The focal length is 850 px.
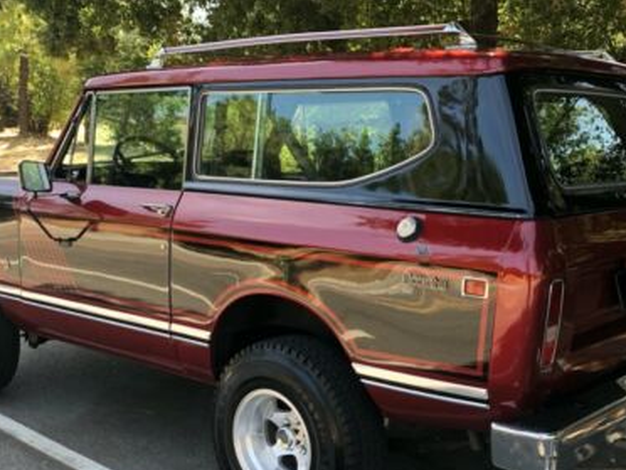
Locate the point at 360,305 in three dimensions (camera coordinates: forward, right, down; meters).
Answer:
(3.28, 0.19, 0.28)

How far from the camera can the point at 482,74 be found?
3.13 m

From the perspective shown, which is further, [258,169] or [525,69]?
[258,169]

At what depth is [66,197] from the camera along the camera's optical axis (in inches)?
182

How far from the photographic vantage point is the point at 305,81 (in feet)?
12.0

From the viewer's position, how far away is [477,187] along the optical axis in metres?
3.07

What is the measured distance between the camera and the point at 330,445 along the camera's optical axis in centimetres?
333

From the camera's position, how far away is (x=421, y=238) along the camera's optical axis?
3.11 m

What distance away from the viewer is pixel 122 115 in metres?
4.54

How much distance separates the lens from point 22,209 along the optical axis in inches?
193

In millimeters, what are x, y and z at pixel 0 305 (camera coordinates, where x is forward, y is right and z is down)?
(5186, -1897, 433)

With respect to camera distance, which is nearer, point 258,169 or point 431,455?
point 258,169

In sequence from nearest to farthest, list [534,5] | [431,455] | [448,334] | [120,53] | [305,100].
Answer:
1. [448,334]
2. [305,100]
3. [431,455]
4. [534,5]
5. [120,53]

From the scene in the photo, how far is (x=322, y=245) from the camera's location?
11.1 feet

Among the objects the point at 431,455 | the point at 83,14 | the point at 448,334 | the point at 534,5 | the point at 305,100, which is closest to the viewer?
the point at 448,334

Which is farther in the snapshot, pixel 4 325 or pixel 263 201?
pixel 4 325

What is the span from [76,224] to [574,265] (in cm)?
269

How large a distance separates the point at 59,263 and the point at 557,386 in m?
2.83

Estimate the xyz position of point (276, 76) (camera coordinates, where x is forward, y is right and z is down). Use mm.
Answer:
(3784, -157, -691)

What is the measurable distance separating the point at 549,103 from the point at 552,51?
39 centimetres

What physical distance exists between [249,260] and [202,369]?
0.71 m

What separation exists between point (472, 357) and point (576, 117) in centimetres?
116

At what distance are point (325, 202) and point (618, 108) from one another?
56.2 inches
